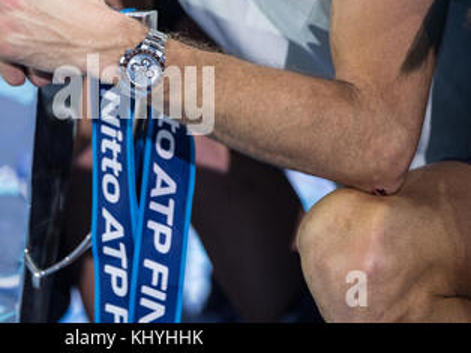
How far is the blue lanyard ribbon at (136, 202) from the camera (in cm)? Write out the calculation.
Opposite edges: (117, 88), (112, 322)
Real size: about 23.2 cm
Size in the image = sqrt((117 - 112)^2 + (322 - 88)^2) = 234 px
Focal length: about 2850 px
Depth = focal length * real size / size in the image = 2850 * 23.2 / 234 = 282.6 cm
